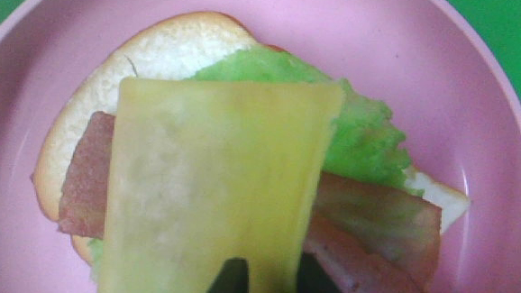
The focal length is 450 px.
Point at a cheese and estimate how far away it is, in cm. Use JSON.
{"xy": [207, 206], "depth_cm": 12.4}
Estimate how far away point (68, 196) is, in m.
0.15
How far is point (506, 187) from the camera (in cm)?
16.4
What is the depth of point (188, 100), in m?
0.12
